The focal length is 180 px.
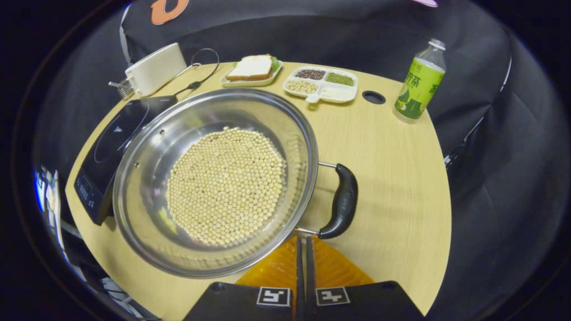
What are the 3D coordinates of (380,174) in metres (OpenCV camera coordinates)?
(0.139, 0.022, 0.237)

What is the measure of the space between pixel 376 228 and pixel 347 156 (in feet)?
0.420

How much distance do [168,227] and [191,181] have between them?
0.270ft

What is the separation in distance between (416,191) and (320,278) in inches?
8.74

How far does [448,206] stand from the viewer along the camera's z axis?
0.187 meters

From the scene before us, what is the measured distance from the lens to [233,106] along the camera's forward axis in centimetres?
25.3

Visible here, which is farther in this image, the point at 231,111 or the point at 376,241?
the point at 231,111

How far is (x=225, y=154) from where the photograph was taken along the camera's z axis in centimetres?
25.2

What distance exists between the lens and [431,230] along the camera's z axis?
17.2cm

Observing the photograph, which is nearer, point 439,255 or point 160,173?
point 439,255

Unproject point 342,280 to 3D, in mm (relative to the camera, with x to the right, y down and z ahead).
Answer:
(30, 74, 73)

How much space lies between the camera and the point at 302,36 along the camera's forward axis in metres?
0.481

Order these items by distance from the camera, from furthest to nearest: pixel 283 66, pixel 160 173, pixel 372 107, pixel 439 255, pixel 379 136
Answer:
pixel 283 66
pixel 372 107
pixel 379 136
pixel 160 173
pixel 439 255

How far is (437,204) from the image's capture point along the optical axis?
0.193 meters

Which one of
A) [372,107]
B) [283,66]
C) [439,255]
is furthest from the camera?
[283,66]

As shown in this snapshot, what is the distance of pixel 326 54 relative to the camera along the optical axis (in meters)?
0.521

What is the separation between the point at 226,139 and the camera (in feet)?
0.864

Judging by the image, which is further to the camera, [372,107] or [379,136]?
[372,107]

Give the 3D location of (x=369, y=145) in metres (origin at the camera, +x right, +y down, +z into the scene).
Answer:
(0.137, -0.028, 0.271)

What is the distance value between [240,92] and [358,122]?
21.2cm

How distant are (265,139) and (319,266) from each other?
7.75 inches

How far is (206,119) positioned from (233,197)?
0.148 m

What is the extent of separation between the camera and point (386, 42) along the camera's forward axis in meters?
0.406
